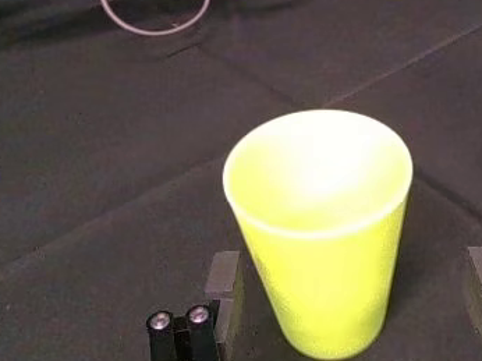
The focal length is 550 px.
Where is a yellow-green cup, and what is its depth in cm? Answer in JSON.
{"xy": [318, 180], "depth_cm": 22.1}
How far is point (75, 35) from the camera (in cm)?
47.2
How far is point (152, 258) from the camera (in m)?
0.262
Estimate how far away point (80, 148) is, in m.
0.338
